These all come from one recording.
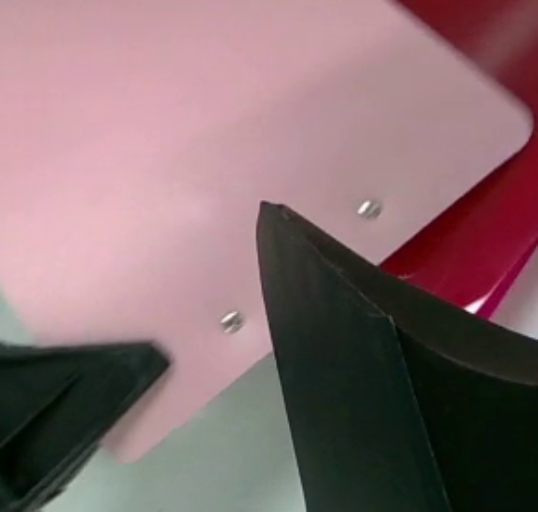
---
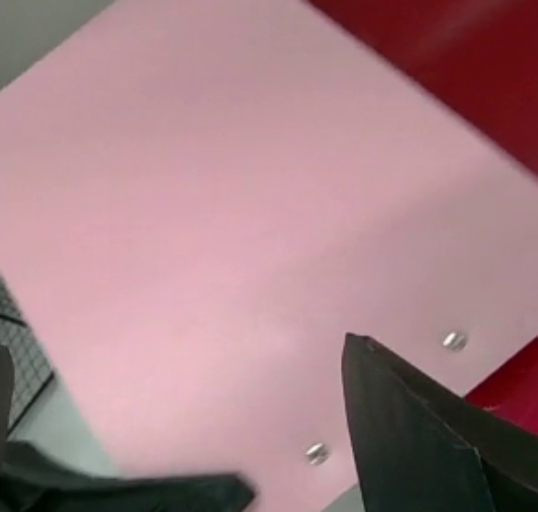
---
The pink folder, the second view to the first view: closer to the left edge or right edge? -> left edge
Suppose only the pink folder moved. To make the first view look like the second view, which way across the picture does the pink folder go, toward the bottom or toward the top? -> toward the bottom
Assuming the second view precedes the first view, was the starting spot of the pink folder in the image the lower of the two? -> yes
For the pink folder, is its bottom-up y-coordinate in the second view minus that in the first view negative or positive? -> negative
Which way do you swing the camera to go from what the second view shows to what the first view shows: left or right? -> right
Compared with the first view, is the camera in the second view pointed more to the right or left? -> left
